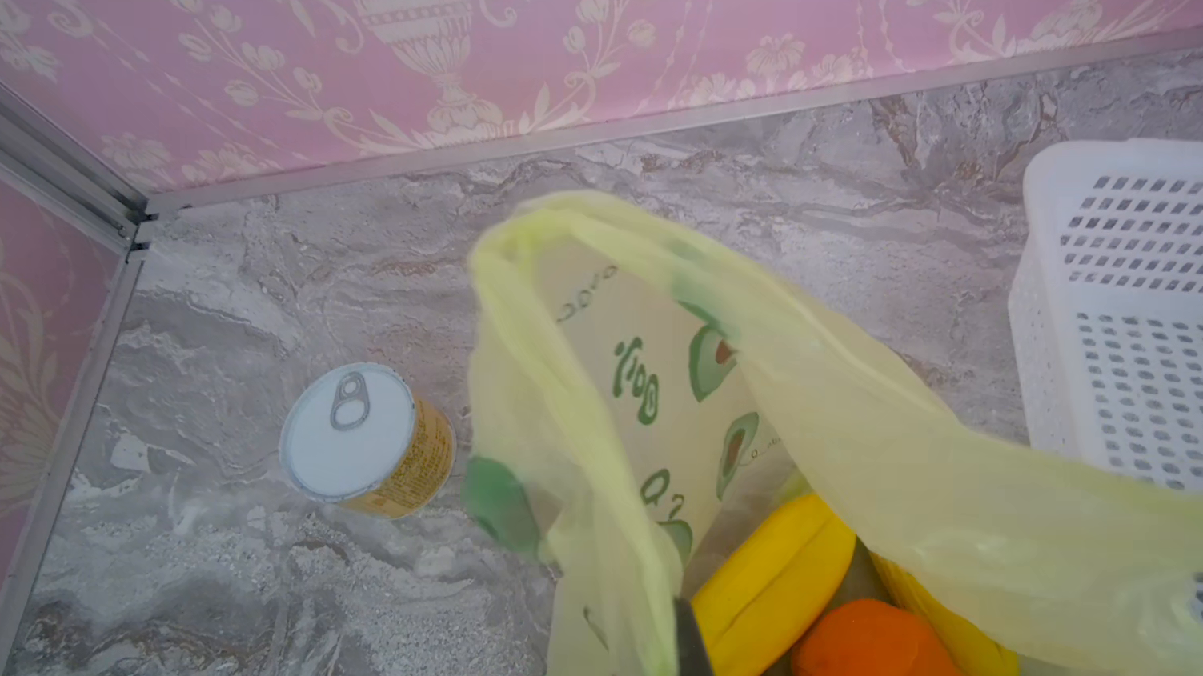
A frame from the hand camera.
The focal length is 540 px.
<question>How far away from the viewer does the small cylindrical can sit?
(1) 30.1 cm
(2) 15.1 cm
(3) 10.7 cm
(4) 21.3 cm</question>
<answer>1</answer>
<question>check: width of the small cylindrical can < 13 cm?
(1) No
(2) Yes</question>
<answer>2</answer>
